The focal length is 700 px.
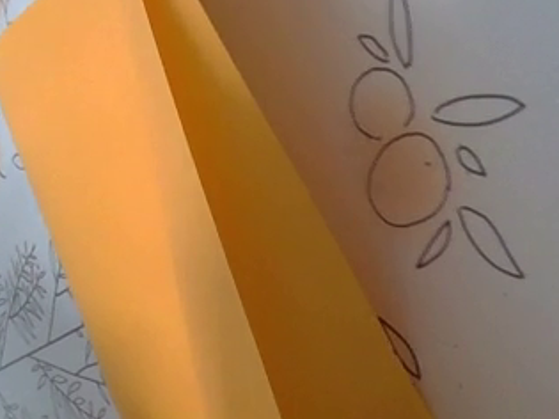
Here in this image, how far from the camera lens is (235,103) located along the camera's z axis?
88mm

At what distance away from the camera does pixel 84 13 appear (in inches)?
4.75

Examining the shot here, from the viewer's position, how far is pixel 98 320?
0.141 metres

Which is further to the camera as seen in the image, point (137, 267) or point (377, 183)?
point (137, 267)

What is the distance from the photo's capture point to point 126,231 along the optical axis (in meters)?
0.123

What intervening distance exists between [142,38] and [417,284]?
1.88 inches

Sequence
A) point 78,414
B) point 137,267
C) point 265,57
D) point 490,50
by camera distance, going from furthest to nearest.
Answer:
point 78,414 → point 137,267 → point 265,57 → point 490,50

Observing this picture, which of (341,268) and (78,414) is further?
(78,414)

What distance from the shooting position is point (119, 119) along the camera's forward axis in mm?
117

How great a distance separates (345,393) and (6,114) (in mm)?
105

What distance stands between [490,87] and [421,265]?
0.023 m

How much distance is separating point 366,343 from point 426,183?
21 mm

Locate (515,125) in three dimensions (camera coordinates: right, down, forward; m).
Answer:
(0.025, -0.009, 0.074)

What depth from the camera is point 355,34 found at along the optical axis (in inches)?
3.46

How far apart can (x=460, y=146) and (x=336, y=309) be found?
2.4cm

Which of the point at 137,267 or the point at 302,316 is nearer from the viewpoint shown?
the point at 302,316

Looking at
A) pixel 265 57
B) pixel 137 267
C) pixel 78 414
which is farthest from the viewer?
pixel 78 414

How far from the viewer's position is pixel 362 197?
9.1cm

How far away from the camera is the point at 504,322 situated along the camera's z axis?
3.06 inches

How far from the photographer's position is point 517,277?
0.249ft

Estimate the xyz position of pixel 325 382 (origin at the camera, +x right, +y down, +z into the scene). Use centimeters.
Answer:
(0.6, 2.1, 8.3)

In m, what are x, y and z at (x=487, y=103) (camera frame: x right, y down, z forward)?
(0.022, -0.011, 0.076)

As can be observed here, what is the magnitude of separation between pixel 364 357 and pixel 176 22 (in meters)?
0.047
